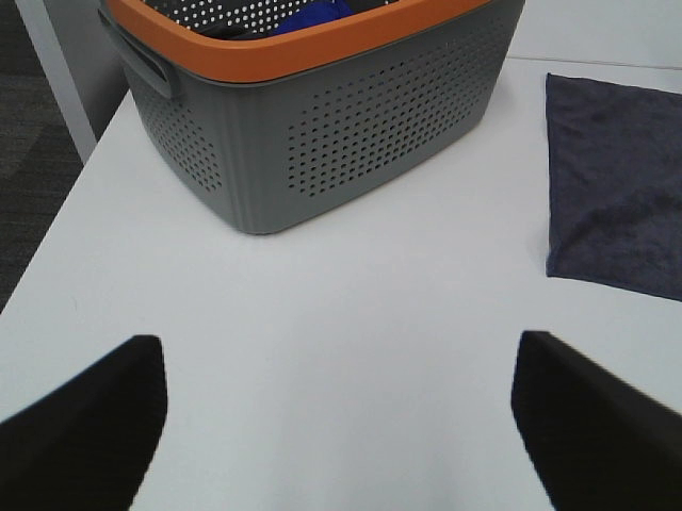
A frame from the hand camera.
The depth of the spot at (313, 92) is 0.372 metres.
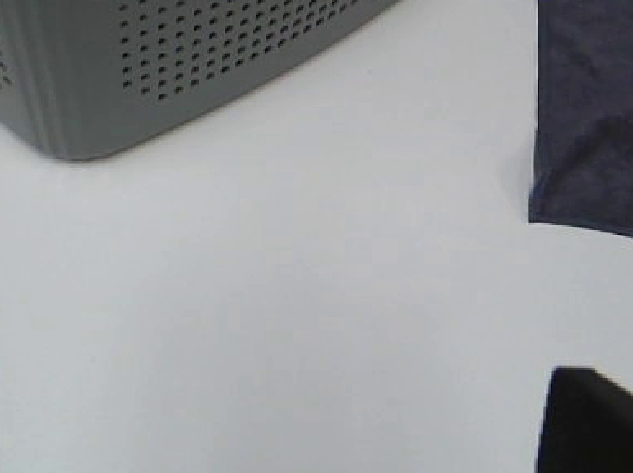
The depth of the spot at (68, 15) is 0.347 metres.
